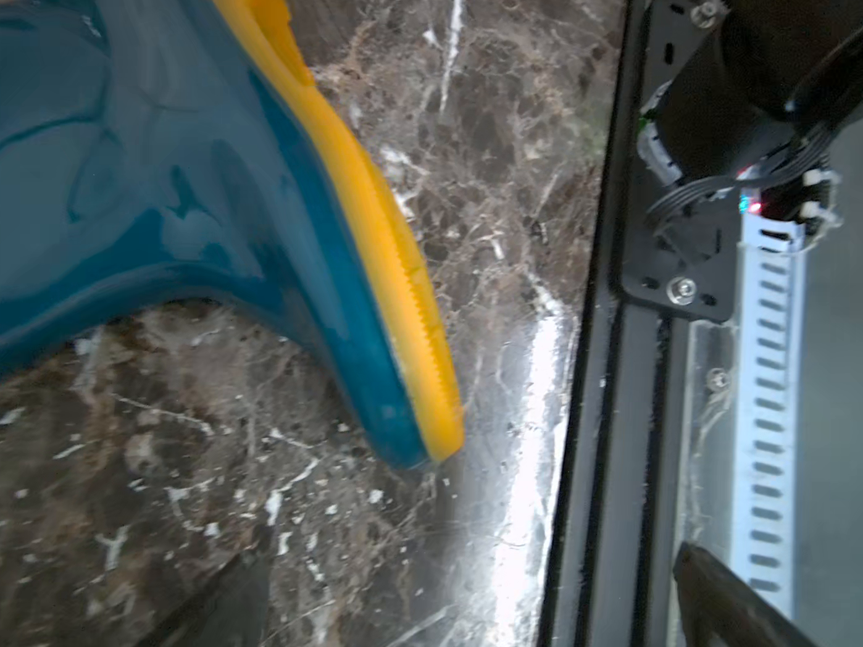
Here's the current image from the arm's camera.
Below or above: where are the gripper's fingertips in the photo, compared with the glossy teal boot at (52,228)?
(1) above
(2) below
2
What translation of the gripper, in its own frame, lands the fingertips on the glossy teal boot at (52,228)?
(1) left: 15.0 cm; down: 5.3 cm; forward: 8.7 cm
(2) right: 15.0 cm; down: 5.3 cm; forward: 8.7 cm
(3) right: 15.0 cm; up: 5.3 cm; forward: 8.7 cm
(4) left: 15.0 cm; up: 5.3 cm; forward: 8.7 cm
4
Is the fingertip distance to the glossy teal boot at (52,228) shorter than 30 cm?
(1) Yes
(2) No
1
